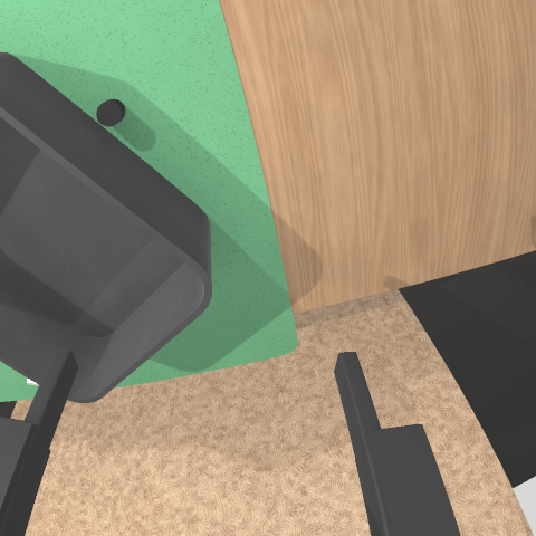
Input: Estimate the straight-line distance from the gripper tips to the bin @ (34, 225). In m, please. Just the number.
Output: 0.222
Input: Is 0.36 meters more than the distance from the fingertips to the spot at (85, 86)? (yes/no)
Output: Yes
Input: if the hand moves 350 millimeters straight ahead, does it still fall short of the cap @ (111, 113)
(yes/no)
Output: No
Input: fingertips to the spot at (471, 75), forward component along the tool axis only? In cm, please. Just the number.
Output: 18.6
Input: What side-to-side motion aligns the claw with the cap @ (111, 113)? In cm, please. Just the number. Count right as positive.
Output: -6.9
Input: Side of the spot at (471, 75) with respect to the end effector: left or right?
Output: right
